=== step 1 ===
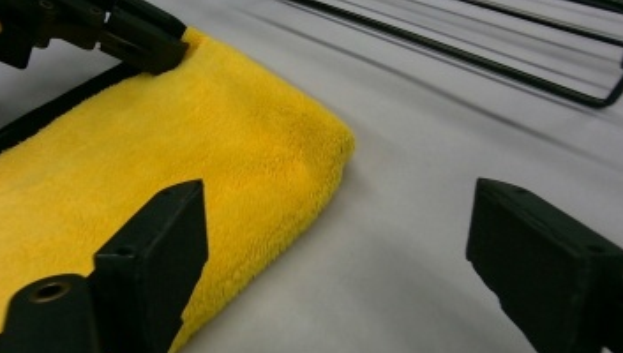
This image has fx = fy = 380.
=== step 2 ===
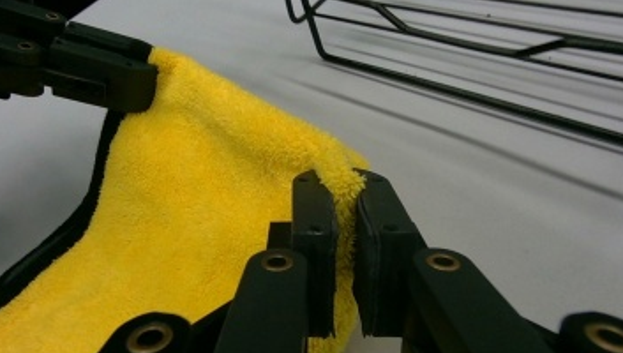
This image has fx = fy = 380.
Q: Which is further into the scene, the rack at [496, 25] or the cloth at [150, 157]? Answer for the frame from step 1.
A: the rack
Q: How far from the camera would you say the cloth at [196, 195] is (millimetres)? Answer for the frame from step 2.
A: 164mm
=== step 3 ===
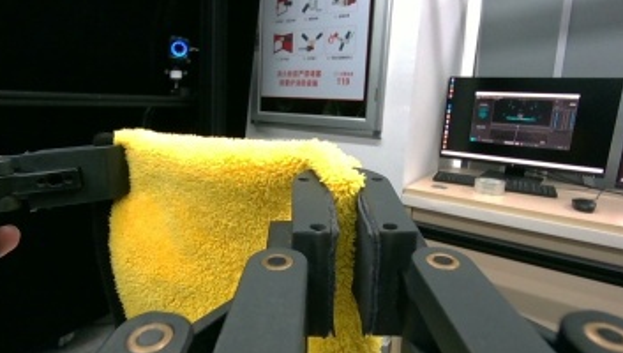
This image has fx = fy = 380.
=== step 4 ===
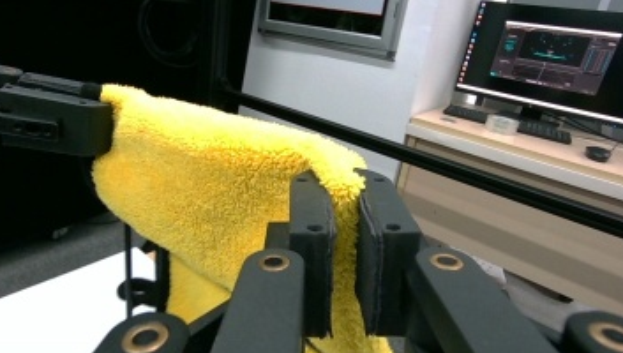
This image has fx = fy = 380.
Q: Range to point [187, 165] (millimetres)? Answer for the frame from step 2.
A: 164mm
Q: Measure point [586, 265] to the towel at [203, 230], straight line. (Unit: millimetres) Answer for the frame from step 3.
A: 986mm
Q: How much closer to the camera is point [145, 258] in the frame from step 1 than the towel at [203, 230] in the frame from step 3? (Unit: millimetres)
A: 86mm
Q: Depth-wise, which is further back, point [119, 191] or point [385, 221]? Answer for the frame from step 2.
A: point [119, 191]
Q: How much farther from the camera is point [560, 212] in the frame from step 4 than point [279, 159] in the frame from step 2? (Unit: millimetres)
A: 741mm
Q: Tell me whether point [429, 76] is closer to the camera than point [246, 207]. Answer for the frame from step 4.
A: no
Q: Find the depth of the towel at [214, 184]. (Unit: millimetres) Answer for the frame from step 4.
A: 134mm
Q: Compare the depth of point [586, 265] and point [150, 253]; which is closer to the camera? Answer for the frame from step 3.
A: point [150, 253]
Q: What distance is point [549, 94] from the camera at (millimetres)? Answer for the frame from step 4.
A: 1427mm
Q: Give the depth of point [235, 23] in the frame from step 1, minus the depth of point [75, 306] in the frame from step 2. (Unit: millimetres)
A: 75mm
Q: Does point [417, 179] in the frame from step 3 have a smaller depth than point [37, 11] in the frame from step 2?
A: no
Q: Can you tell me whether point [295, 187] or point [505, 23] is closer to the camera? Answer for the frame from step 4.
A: point [295, 187]
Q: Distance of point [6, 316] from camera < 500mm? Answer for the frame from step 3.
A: no
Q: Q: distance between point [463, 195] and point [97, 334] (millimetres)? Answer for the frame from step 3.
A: 1654mm
